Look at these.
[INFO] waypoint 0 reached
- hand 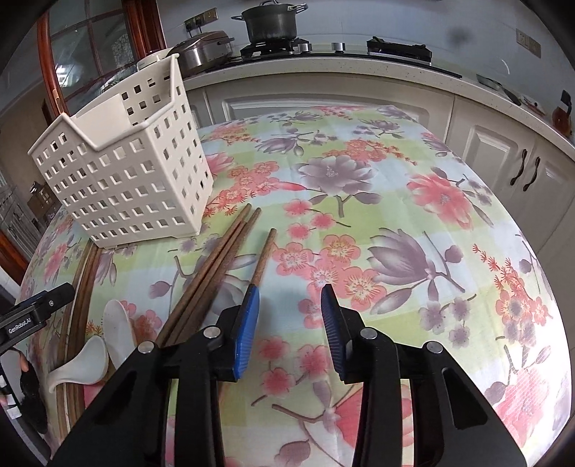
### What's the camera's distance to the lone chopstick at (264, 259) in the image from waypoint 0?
The lone chopstick at (264, 259) in the image from waypoint 0 sits about 15.7 cm away.

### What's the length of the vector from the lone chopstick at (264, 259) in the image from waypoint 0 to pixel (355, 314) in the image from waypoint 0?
They're about 8.2 cm apart.

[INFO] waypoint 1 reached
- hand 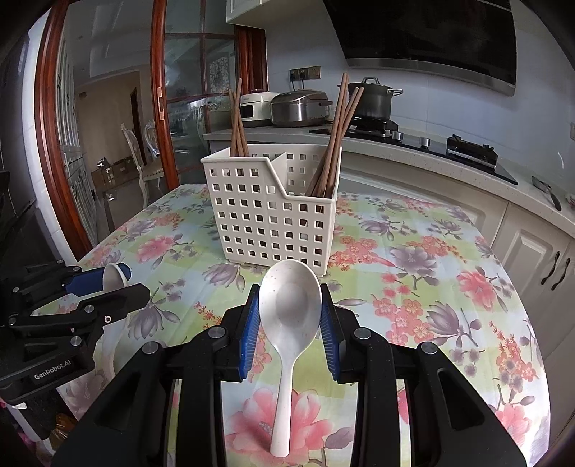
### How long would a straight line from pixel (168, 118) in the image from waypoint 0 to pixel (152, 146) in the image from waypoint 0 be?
That's roughly 3.3 cm.

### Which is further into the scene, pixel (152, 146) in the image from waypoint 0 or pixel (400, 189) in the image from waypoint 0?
Looks like pixel (400, 189) in the image from waypoint 0.

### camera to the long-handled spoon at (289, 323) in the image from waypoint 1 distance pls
Close to 12.1 cm.

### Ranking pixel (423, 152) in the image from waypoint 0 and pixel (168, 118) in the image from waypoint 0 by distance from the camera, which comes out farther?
Pixel (423, 152) in the image from waypoint 0 is more distant.

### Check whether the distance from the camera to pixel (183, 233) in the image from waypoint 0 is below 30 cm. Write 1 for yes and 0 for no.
1

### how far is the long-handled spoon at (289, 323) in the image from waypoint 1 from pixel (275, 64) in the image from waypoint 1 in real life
Close to 178.9 cm.

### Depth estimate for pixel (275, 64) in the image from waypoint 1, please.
129.3 cm, roughly.

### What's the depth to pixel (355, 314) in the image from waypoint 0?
Looks like 9.3 cm.

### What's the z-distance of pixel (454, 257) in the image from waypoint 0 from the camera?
Somewhere near 14.0 cm.

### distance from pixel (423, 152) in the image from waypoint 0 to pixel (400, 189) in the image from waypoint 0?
Estimated: 10.9 cm.

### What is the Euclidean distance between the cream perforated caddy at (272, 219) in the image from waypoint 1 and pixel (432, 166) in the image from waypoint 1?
Looks like 52.7 cm.

